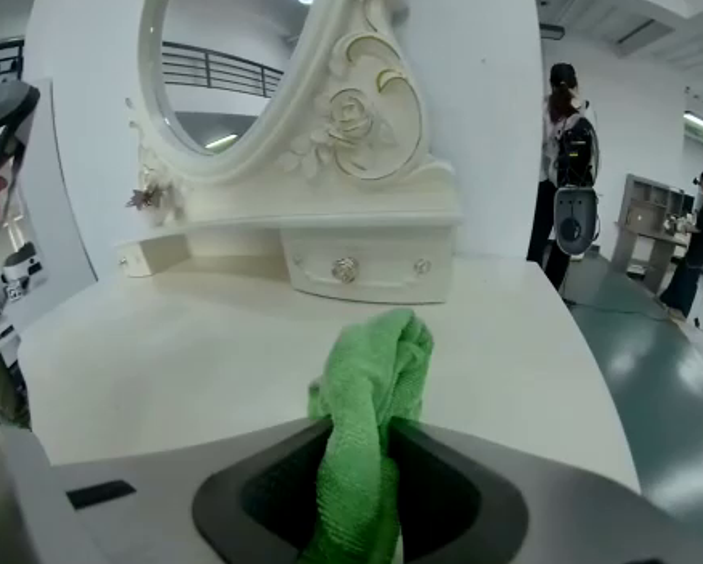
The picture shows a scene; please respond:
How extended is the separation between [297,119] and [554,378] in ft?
1.282

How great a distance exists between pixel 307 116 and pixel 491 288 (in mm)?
314

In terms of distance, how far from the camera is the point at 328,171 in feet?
1.027

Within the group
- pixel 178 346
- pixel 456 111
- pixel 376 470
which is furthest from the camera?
pixel 456 111

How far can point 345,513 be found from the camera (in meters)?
0.065

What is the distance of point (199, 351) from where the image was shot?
0.205 metres

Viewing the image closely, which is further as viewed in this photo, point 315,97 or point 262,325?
point 315,97

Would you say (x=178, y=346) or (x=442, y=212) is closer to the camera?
(x=442, y=212)

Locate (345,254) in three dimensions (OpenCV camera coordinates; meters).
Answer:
(-0.005, -0.025, 0.220)

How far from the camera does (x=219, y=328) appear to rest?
235 millimetres

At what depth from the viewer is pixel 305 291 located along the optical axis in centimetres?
27.1

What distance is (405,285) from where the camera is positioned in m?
0.215

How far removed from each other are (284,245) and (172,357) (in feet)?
0.529

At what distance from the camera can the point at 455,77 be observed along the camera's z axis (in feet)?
0.740

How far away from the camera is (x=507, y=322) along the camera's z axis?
0.187m

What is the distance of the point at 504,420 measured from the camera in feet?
0.366

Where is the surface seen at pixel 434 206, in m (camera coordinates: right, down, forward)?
(0.100, -0.093, 0.279)

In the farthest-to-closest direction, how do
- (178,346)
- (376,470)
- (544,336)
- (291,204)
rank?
(291,204) > (178,346) > (544,336) > (376,470)

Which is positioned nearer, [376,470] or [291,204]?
[376,470]

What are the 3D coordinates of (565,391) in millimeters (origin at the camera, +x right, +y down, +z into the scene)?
(141, 71, 116)

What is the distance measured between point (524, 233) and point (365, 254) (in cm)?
23.8

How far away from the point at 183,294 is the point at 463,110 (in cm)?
45.2

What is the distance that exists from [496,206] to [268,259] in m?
0.355
